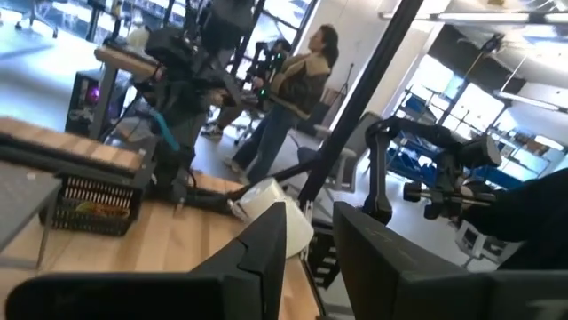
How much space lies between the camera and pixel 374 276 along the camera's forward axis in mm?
70

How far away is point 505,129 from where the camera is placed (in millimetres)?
4666

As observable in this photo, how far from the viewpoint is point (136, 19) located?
3.519 m

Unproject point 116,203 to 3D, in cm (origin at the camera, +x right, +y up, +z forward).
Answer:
(-34.9, -8.3, 58.9)

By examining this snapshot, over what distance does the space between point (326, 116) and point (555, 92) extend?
133.82 inches

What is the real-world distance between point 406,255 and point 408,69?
4827mm

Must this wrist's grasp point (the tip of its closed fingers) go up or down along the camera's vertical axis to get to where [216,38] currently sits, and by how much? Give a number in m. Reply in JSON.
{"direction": "up", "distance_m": 0.220}

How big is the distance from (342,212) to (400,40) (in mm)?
654

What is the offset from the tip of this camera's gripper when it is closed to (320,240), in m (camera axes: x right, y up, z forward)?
(0.093, -0.210, 0.738)

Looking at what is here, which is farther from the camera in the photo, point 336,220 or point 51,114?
point 51,114

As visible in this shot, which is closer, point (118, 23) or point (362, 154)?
point (362, 154)

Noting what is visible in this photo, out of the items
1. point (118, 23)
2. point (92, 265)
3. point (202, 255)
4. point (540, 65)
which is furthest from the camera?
point (540, 65)

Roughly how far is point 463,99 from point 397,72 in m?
1.278

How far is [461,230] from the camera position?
2.664m

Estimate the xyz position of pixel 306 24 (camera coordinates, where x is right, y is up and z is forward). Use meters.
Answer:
(0.306, 2.029, 4.208)

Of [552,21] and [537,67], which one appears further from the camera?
[537,67]

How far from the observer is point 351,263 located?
0.275 ft

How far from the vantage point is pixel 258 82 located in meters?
2.425

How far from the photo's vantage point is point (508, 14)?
8.316ft

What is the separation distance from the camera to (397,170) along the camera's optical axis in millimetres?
4835

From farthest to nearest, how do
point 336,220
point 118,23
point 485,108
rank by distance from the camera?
point 485,108 → point 118,23 → point 336,220

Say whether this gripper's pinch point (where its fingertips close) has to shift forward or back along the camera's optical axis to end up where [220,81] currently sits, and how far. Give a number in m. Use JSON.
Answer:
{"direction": "forward", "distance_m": 0.310}

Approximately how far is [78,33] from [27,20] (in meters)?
0.560

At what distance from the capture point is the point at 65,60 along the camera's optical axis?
3342 mm

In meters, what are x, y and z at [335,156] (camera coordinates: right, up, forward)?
(0.125, 0.015, 0.729)

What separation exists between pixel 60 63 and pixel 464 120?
18.887 feet

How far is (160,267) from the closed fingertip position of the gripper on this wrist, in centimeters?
49.7
